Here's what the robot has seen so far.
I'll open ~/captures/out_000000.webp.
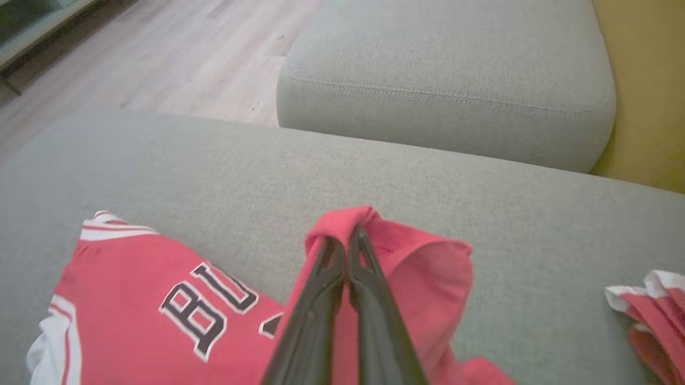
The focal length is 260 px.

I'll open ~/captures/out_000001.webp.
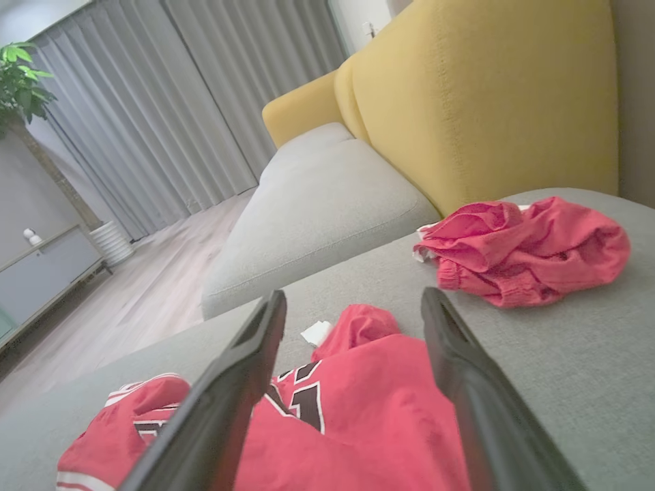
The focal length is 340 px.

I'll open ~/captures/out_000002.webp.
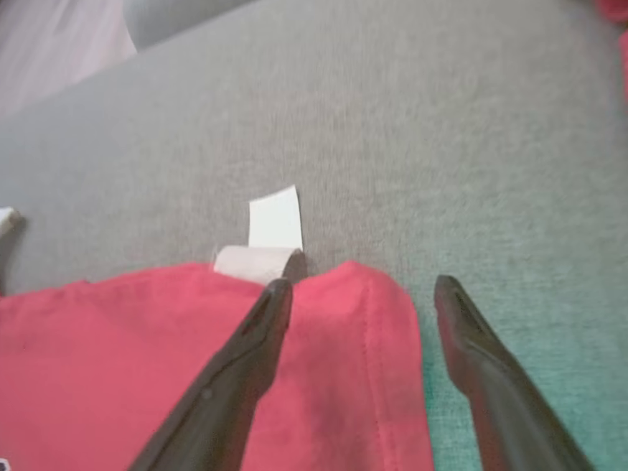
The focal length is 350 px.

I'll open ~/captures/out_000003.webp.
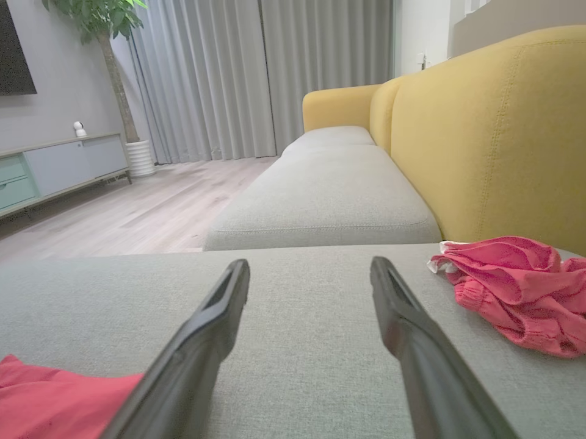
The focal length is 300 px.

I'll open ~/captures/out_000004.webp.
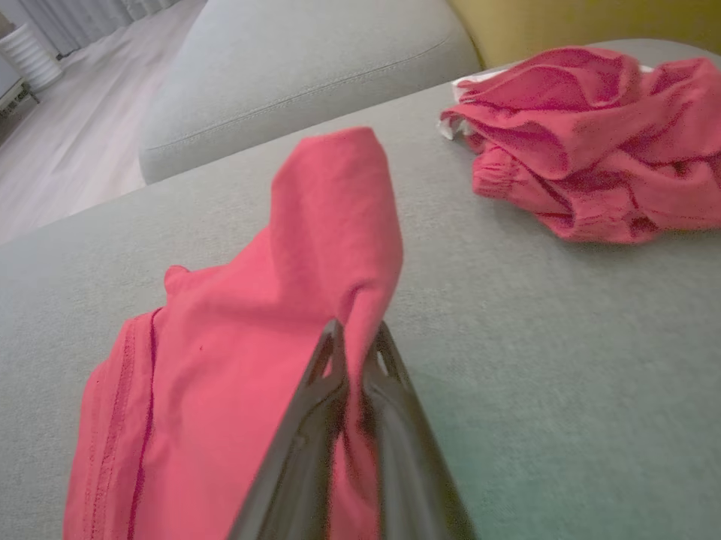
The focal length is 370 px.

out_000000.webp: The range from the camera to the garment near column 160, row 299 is 7.0 inches.
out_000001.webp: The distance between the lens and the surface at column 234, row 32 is 133.8 inches.
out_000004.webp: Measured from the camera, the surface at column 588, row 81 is 7.6 inches away.
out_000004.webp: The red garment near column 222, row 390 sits 4.9 inches from the camera.
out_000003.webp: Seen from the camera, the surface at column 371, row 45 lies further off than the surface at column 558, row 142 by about 115.9 inches.
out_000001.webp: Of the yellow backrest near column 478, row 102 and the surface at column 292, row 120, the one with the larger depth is the surface at column 292, row 120.
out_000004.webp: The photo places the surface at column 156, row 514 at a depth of 5.7 inches.
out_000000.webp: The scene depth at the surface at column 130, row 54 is 58.2 inches.
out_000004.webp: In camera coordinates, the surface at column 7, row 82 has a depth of 89.7 inches.
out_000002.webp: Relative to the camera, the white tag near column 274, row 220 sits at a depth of 6.7 inches.
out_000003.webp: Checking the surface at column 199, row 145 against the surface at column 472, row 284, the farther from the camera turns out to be the surface at column 199, row 145.
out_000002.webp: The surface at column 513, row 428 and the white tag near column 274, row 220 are 5.2 inches apart.
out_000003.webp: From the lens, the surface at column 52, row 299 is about 15.7 inches away.
